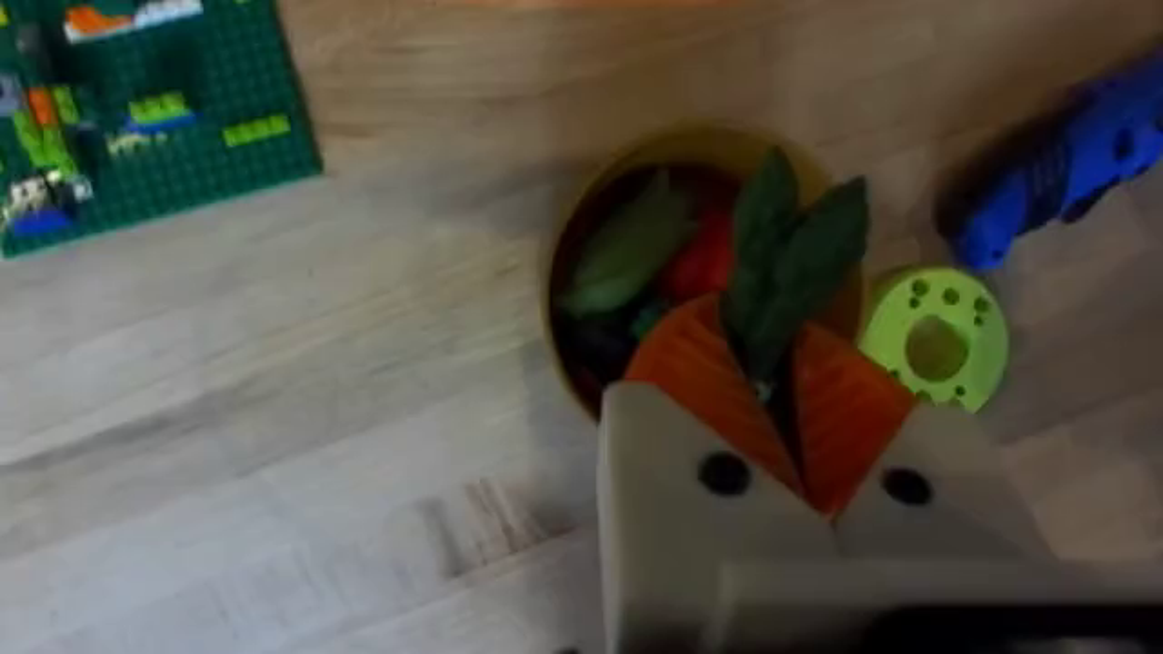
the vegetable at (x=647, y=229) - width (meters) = 0.03
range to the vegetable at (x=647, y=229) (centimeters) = 31
